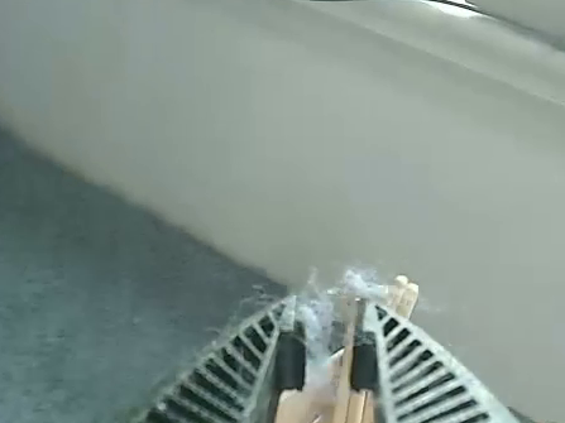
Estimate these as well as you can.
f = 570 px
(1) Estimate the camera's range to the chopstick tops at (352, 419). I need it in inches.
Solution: 9.0in or so.
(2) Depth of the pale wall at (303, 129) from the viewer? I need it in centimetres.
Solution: About 45.6cm from the camera.
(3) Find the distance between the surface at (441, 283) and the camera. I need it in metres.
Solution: Maybe 0.438m.
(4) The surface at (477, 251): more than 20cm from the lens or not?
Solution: Yes
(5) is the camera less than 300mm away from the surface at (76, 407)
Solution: No
